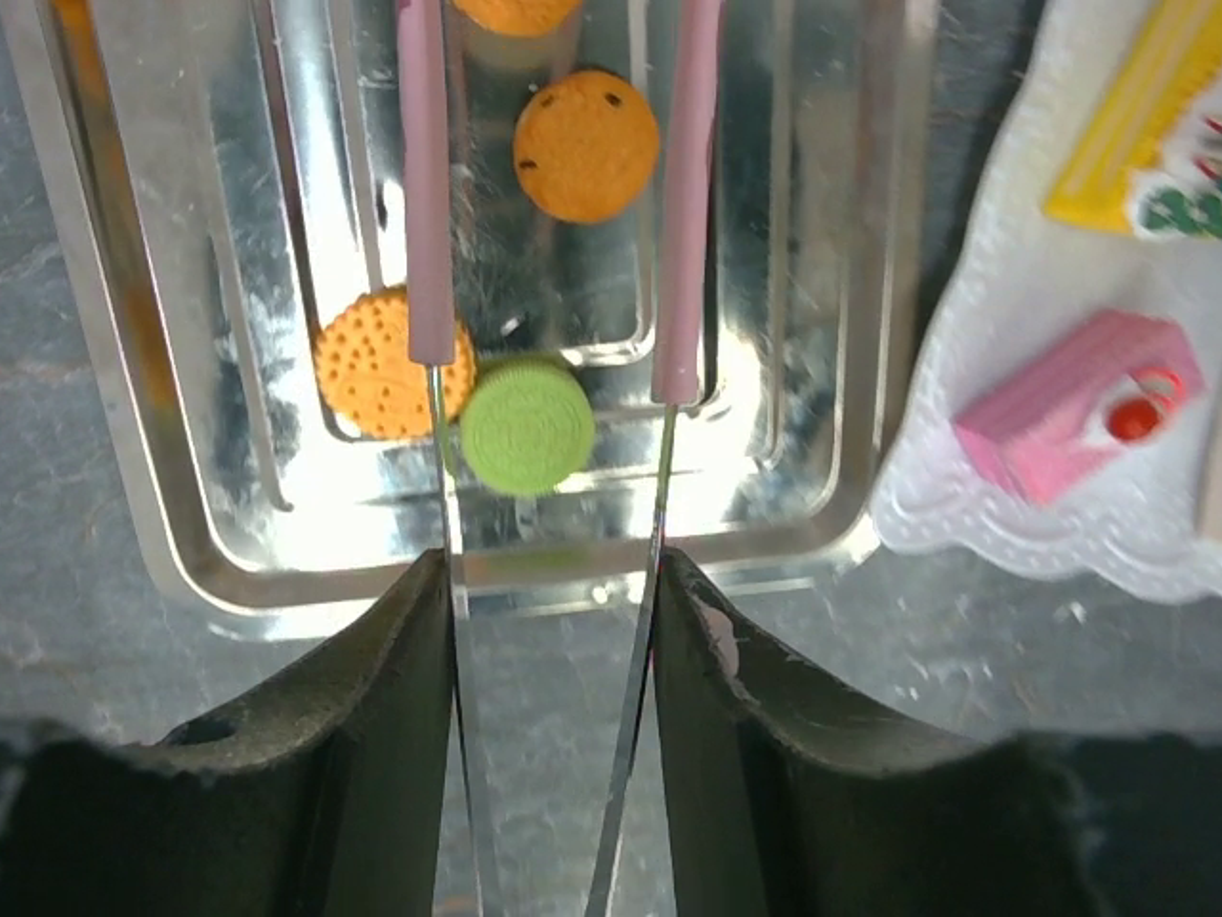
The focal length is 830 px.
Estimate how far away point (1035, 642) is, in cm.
33.0
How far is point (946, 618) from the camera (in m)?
0.322
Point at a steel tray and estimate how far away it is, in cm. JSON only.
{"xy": [210, 106], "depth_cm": 23.8}
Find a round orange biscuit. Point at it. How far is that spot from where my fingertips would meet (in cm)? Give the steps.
Where the fingertips would meet: pixel (554, 565), depth: about 14.9 cm
Round orange biscuit: pixel (589, 128), depth: about 24.2 cm
Ahead = object depth - fingertip depth = 24.2 - 14.9 = 9.3 cm
Right of the fingertips: about 0.9 cm
Down from the fingertips: about -11.6 cm
Total distance = sqrt(ahead^2 + right^2 + down^2) = sqrt(9.3^2 + 0.9^2 + (-11.6)^2) = 14.9 cm
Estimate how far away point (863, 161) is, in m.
0.259
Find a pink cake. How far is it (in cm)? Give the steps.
Pixel: (1083, 405)
Edges: (1046, 354), (1119, 454)
Apparent size = sqrt((1119 - 1046)^2 + (454 - 354)^2) = 124 px
Real size: about 4.0 cm
Distance = focal length * real size / apparent size = 830 * 4.0 / 124 = 26.8 cm
